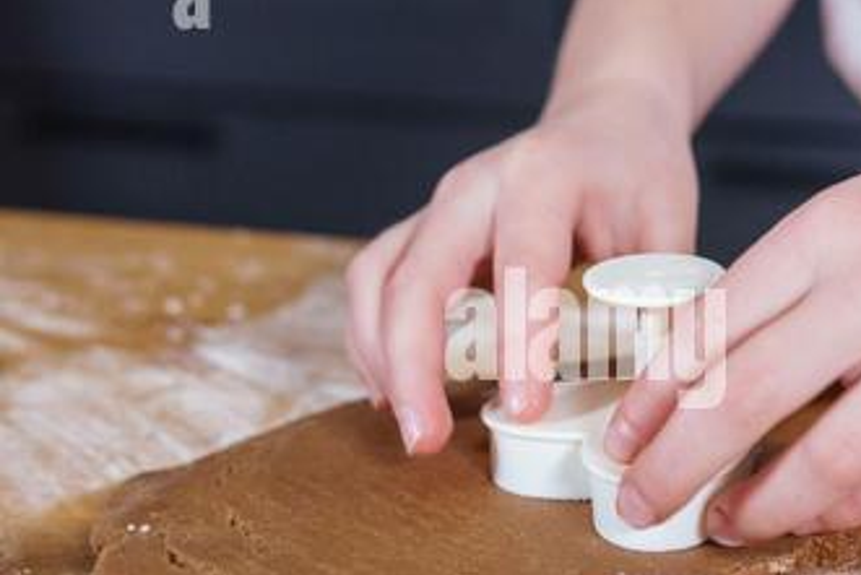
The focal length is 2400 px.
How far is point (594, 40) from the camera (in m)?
0.713
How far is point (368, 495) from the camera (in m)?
0.600
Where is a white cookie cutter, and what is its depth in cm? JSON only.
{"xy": [591, 407], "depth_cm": 59.6}
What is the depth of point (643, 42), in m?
0.708
